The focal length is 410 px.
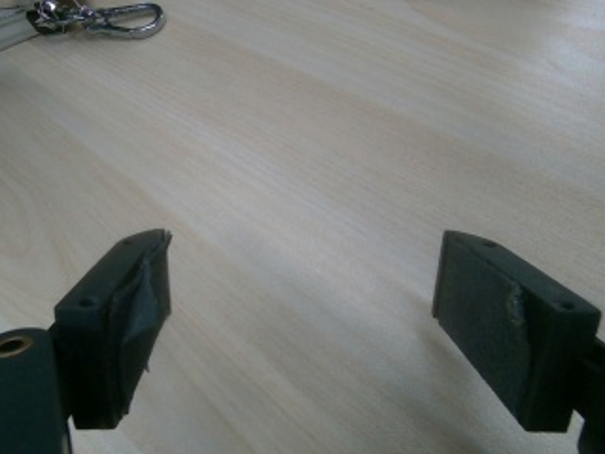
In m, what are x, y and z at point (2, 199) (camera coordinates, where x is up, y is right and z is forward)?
(0.012, -0.129, 0.165)

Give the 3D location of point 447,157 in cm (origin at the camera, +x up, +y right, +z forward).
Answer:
(2.4, 4.9, 14.6)

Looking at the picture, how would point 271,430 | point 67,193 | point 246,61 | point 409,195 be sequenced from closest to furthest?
point 271,430 < point 409,195 < point 67,193 < point 246,61

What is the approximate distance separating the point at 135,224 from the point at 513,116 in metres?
0.142

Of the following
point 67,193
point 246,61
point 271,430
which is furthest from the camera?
point 246,61

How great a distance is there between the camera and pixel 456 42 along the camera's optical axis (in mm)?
170

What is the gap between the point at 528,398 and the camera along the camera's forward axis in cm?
7.2

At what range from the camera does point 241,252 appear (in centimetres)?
14.0

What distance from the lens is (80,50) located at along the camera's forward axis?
0.674ft

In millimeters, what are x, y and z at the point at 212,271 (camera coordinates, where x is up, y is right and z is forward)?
(-15, -31, 137)

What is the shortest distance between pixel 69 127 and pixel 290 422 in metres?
0.159

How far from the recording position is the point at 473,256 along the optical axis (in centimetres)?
8.4

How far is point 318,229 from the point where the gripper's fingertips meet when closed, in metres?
0.029

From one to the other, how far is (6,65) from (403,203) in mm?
223

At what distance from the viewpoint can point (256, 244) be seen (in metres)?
0.140

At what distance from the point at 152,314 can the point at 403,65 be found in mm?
140

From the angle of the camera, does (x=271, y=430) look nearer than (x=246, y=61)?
Yes

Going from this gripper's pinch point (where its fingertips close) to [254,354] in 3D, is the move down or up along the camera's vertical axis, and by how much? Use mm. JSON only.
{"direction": "down", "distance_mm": 32}

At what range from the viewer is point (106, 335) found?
0.061 metres

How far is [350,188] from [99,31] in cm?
16.3

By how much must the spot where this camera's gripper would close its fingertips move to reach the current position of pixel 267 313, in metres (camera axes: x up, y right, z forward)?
(-0.021, -0.009, 0.016)

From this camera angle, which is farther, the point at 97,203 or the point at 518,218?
the point at 97,203

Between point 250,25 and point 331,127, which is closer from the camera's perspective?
point 331,127

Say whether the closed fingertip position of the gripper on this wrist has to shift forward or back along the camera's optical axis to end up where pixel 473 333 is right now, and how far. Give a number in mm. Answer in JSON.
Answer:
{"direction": "back", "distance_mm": 27}

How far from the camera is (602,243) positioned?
0.126 metres

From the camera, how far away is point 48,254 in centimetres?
14.9

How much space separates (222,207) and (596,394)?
115mm
